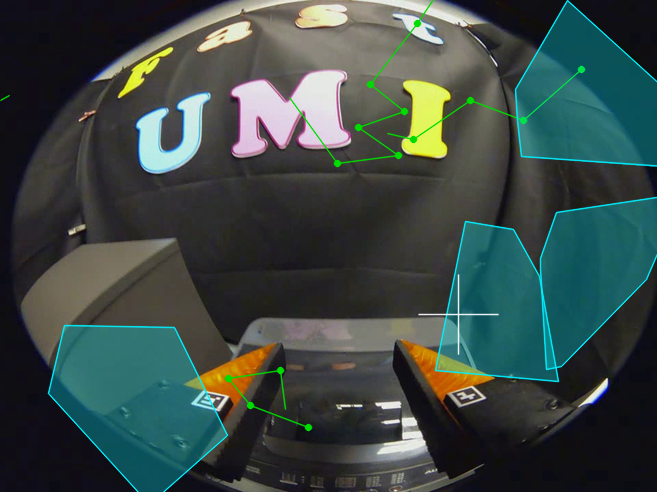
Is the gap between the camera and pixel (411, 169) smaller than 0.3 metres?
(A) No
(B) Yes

A

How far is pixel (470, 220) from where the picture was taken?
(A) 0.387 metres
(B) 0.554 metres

B

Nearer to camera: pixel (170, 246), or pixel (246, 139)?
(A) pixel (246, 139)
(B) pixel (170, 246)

B

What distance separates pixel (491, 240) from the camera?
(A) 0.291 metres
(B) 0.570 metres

B

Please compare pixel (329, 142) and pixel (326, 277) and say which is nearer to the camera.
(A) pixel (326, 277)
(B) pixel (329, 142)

B

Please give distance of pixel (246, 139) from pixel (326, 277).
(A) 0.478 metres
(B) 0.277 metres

A

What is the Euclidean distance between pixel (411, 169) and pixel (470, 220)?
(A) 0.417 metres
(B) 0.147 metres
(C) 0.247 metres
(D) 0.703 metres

C

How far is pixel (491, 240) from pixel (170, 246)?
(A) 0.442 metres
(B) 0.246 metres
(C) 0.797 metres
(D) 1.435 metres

C

